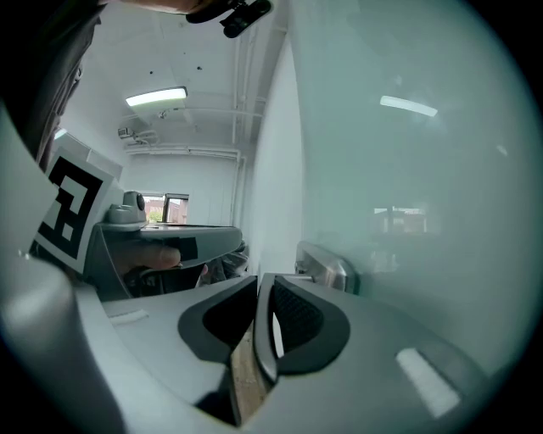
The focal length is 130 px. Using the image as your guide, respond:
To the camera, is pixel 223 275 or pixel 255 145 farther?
pixel 255 145

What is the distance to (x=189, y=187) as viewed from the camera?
3.033 m

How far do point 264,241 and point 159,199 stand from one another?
143.77 inches

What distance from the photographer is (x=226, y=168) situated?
3.255 metres

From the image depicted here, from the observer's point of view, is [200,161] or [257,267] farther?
[200,161]

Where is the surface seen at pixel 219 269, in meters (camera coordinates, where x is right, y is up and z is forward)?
(-0.553, -0.610, 1.292)

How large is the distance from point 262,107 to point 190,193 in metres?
2.730

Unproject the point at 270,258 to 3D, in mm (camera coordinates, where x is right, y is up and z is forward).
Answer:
(5, -311, 850)

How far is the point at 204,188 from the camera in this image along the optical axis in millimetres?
3105

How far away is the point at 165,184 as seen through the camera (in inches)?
114.02

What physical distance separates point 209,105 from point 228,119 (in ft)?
1.977

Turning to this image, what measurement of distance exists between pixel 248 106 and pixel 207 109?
32.43 inches

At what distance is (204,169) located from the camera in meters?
3.126

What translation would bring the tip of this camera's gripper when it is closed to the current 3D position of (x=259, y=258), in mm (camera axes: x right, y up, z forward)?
(-98, -408, 1155)

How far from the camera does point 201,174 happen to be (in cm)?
310.5

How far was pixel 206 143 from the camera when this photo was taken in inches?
119.68

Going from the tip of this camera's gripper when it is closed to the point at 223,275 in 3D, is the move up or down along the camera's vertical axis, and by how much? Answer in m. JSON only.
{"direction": "down", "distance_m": 0.646}

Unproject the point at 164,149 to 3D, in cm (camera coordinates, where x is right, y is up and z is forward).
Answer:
(-278.7, 170.8, 260.2)

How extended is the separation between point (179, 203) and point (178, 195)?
0.786 ft

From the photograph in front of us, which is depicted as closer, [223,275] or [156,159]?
[223,275]

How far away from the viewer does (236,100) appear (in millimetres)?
2033

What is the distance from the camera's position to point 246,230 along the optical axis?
3.230 meters

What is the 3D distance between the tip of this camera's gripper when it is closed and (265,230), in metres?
0.985

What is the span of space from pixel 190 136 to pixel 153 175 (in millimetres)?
1543
